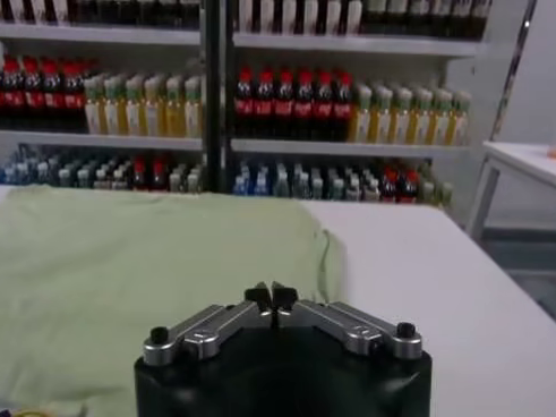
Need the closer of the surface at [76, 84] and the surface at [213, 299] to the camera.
The surface at [213, 299]
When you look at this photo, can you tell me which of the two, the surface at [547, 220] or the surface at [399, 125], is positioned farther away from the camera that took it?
The surface at [547, 220]
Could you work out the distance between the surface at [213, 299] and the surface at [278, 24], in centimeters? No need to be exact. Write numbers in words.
One hundred fourteen centimetres
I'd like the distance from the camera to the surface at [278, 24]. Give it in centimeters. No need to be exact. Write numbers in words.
One hundred twenty-eight centimetres
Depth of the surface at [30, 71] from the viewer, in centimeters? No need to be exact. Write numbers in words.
One hundred twenty-seven centimetres
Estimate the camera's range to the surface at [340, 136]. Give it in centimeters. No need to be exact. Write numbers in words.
One hundred forty-one centimetres
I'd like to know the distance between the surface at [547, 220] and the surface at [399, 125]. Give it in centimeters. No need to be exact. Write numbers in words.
One hundred forty-six centimetres
